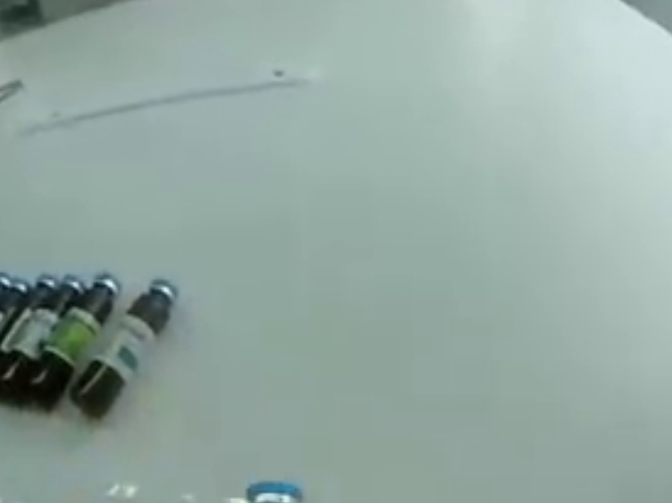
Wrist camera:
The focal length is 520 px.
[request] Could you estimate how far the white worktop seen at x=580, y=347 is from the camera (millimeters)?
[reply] 194
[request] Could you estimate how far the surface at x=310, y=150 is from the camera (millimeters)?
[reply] 328
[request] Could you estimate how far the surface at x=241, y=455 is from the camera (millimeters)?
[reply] 171
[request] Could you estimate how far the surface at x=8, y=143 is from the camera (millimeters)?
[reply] 437
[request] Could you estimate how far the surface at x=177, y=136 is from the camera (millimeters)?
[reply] 370
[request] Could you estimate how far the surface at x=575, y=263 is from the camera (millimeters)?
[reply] 231
